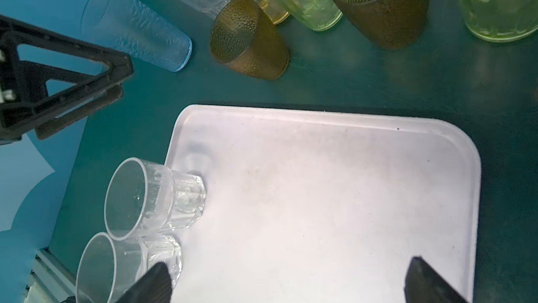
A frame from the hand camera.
[request] Which image half, right or left, should the arm drop a lid in so it shares a side with the pale blue tumbler?
[reply] Left
[request] If this image were rotated 180 degrees, which side of the gripper would the pale blue tumbler be on, left or right?
[reply] Right
